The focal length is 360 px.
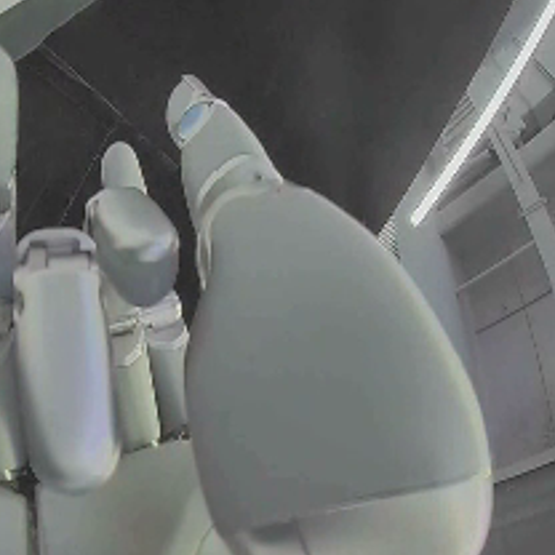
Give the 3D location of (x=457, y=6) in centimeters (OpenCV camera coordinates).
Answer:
(67.8, -74.7, 106.8)

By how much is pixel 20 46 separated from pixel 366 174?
1179mm

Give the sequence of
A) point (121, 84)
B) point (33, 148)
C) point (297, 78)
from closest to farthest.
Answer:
point (33, 148), point (121, 84), point (297, 78)

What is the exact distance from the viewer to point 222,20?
899mm

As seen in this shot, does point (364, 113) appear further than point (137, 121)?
Yes

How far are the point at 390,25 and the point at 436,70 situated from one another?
24.3 centimetres

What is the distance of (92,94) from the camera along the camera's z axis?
72.3 cm

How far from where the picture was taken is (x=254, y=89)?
102.3 centimetres

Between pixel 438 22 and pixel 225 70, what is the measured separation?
0.776 meters

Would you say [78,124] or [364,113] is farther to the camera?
[364,113]

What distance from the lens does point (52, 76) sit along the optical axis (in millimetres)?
652

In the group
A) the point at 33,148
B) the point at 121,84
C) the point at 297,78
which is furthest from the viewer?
the point at 297,78

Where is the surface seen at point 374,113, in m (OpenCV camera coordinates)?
(0.348, -0.446, 1.180)

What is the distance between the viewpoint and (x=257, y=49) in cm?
97.0

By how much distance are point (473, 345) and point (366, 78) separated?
7.065ft

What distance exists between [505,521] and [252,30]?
2250mm

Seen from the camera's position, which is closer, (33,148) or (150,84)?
(33,148)

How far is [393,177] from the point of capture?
1.326 metres

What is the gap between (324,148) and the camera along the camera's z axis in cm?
118.7

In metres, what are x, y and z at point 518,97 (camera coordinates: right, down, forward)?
(2.366, -1.282, 2.885)

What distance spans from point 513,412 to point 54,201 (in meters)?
2.767

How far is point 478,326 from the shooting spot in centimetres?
260.7

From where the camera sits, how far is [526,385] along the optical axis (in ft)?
7.195
